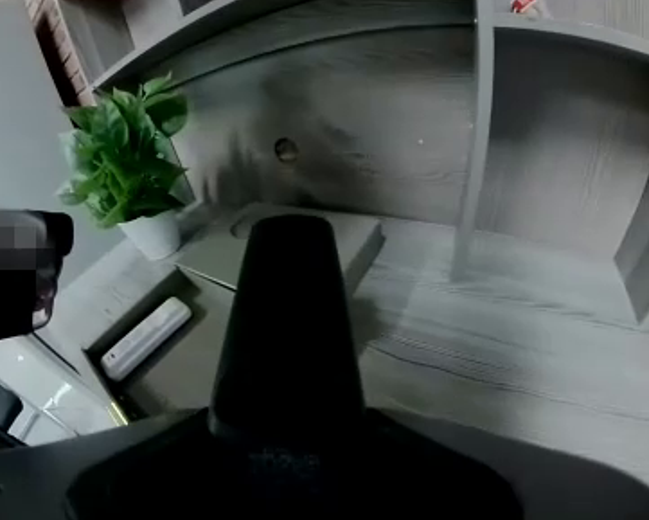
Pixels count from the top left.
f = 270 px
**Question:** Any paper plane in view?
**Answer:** no

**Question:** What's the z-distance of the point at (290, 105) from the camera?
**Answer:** 41.2 centimeters

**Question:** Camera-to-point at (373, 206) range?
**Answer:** 46.6 centimeters

